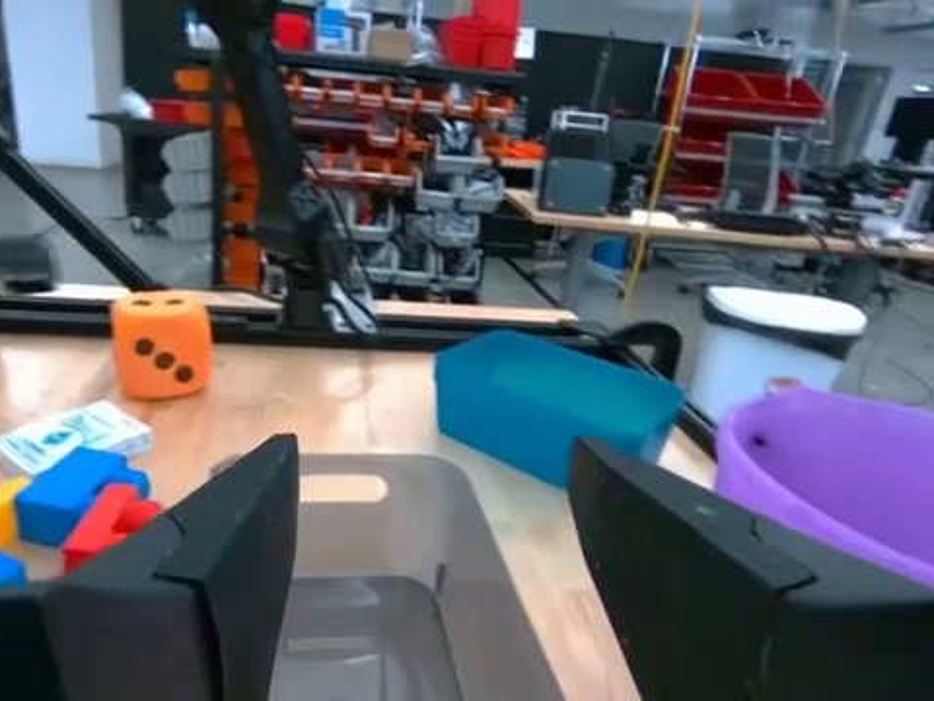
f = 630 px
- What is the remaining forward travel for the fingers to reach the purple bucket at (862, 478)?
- approx. 20.6 centimeters
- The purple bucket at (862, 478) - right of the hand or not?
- yep
